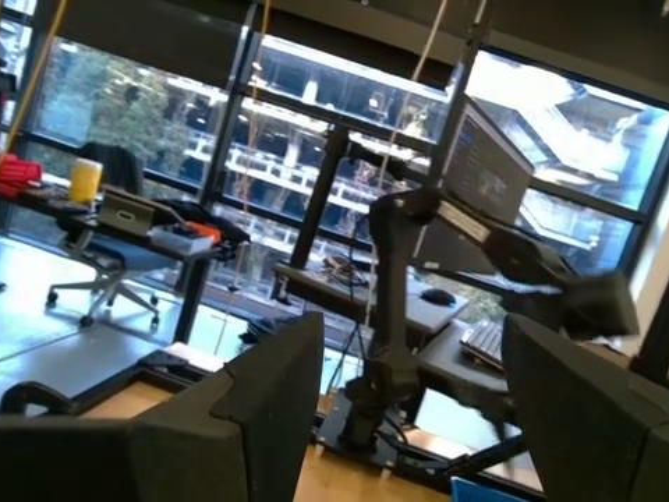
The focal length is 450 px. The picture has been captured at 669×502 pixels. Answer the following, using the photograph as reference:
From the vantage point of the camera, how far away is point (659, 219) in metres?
3.007

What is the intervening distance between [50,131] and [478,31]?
3389 mm

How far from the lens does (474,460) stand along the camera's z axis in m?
0.672

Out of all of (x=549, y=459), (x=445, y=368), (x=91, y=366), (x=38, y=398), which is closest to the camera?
(x=549, y=459)

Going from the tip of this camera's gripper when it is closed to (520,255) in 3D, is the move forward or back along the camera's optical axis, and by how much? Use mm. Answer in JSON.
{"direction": "forward", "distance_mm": 454}

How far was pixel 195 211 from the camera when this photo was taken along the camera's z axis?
236.6cm

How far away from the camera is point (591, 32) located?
2.924 metres

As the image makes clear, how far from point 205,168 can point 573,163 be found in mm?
2842

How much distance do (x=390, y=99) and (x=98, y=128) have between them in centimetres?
232.9

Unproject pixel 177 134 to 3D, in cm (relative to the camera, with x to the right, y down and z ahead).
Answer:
(-121.8, -91.3, 364.8)

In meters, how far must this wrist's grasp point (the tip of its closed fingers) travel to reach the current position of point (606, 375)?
0.046

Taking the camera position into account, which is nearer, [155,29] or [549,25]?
[549,25]

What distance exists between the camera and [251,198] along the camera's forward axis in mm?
3635

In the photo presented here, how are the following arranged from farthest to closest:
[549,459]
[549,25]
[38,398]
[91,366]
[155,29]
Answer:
[155,29]
[549,25]
[91,366]
[38,398]
[549,459]

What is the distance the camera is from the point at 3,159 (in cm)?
211.0

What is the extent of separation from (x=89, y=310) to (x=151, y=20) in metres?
2.185

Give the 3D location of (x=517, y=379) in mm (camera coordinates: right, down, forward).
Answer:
(38, 27, 91)

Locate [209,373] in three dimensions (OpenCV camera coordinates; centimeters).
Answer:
(-21.7, 21.4, 81.0)

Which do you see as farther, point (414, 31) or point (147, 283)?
point (147, 283)

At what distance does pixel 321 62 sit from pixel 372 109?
526mm

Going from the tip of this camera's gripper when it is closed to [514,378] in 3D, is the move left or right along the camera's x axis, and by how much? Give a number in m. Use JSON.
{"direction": "right", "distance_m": 0.019}

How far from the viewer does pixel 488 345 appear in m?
1.219

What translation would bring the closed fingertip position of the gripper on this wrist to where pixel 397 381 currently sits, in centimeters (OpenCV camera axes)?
(7.6, 17.4, 55.5)

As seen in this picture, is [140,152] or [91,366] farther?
[140,152]

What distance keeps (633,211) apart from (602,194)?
0.262 m

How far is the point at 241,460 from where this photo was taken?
60 millimetres

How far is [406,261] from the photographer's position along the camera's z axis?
72.6cm
